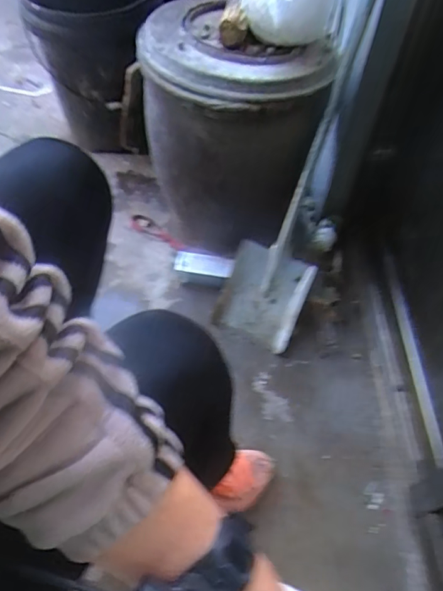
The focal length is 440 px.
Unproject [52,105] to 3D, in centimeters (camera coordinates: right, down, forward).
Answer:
(-49.9, -56.0, 138.5)

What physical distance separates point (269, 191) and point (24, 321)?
23.20 inches

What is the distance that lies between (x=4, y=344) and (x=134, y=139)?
3.163 feet

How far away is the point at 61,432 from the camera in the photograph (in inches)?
8.76

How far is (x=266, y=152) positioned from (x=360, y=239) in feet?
0.98

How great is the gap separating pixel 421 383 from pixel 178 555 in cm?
54.3

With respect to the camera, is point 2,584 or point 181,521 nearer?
point 181,521

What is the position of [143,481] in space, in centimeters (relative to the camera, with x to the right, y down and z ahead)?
(-4.2, 10.0, 23.4)

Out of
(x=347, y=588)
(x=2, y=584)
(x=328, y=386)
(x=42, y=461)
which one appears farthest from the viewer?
(x=328, y=386)

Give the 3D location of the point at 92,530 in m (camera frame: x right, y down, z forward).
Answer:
(-0.068, 0.124, 0.228)

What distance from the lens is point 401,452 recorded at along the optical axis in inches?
26.82

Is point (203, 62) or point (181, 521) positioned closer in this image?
point (181, 521)

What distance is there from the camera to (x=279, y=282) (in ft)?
2.63

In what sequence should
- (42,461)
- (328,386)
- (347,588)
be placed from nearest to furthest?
(42,461) < (347,588) < (328,386)

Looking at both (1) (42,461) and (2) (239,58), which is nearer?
(1) (42,461)

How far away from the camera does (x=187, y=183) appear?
779mm

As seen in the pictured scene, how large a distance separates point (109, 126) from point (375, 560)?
103.9cm

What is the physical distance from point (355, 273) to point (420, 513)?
0.44 m

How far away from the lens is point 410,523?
61.4 centimetres

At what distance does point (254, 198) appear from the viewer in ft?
2.44

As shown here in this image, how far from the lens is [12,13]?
1.63 meters

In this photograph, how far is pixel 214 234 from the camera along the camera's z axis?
0.84 metres

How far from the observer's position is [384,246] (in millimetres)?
828
